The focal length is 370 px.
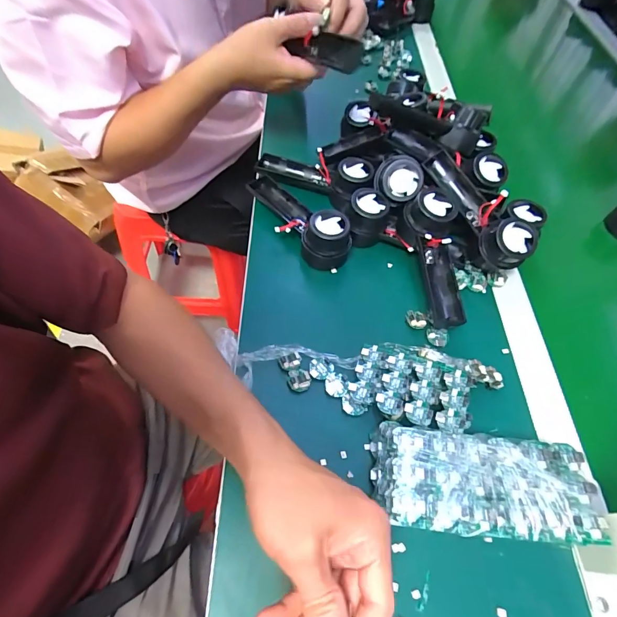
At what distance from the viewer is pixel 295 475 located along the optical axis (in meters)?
0.24

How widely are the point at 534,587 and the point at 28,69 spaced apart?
0.71 m

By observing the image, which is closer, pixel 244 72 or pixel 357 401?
pixel 357 401

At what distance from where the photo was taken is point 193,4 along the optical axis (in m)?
0.50

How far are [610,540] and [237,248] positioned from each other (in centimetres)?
70.1

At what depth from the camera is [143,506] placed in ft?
1.33

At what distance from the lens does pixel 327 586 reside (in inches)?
8.39

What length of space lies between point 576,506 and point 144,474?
412 mm

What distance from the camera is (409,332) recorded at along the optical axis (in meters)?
0.42

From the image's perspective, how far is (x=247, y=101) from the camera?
2.087 ft

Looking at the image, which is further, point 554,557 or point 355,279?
point 355,279

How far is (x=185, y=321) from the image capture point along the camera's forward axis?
0.33m

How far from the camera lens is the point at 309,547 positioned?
0.21 metres

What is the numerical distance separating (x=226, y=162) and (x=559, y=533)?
0.67m

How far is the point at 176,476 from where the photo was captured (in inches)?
18.43

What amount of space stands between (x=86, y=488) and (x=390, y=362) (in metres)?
0.31

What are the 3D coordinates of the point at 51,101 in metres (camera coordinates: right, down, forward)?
(-0.301, -0.242, 0.431)

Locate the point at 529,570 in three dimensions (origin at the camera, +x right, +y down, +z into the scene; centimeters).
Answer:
(18.1, 21.4, 31.0)

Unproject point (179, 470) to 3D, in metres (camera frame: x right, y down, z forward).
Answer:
(-0.166, 0.209, 0.476)

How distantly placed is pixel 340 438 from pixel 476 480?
0.388 feet

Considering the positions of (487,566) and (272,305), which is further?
(272,305)
